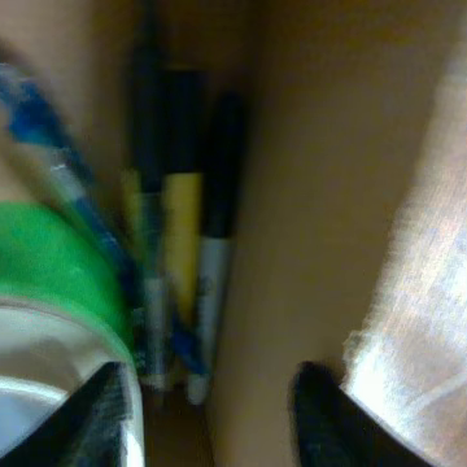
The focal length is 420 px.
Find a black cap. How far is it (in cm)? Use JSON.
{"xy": [226, 143], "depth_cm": 14.9}
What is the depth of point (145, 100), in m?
0.14
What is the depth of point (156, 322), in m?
0.18
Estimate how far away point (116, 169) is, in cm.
15.6
